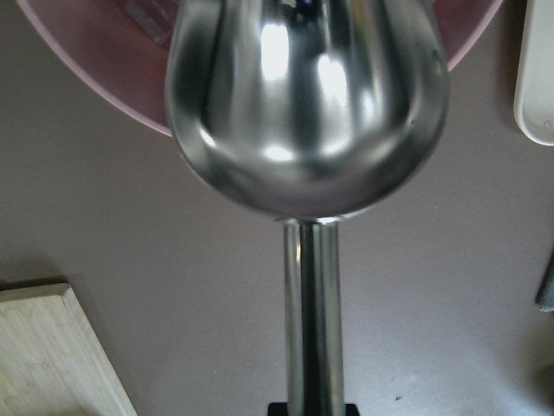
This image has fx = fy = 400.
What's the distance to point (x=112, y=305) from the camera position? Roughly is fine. about 342 millimeters
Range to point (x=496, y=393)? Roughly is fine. about 423 millimeters
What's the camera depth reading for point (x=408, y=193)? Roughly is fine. about 302 millimeters
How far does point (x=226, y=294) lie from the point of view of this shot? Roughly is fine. about 341 millimeters
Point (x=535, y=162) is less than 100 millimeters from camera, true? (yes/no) no
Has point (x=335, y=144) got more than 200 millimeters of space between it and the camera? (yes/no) no
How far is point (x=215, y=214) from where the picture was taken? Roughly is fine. about 304 millimeters
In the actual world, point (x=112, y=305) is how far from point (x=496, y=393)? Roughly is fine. about 398 millimeters
